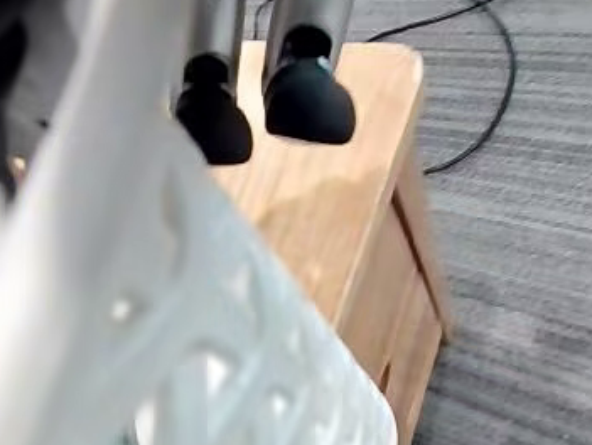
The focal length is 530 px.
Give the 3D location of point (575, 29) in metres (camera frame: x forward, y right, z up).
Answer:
(0.858, 0.399, 0.284)

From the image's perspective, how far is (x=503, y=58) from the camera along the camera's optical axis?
2.845ft

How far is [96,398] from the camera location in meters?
0.07

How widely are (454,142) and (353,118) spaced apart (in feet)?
2.42

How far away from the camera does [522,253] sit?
0.75 metres

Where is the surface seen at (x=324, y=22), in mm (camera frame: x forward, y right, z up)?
(132, 7, 49)

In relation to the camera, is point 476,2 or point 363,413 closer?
point 363,413

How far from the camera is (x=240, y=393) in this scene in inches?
3.91

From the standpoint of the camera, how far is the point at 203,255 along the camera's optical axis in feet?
0.26

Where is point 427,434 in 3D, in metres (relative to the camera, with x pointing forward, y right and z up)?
(0.686, 0.152, -0.254)

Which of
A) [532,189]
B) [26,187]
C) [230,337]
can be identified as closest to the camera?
[26,187]

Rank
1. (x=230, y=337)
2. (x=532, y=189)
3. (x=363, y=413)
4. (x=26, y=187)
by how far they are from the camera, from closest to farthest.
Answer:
(x=26, y=187), (x=230, y=337), (x=363, y=413), (x=532, y=189)

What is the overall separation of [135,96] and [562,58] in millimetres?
908

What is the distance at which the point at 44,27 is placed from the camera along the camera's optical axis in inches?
2.34

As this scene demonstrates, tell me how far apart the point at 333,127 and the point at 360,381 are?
0.254 feet

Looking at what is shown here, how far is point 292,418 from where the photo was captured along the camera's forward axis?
0.397 feet

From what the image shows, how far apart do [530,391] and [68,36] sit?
71.9 centimetres

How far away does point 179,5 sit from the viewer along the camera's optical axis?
0.07 meters

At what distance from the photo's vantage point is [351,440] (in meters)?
0.16

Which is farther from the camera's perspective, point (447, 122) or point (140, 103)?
point (447, 122)

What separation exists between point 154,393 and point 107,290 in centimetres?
2.4

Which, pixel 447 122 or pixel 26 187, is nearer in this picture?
pixel 26 187

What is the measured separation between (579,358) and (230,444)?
677 millimetres
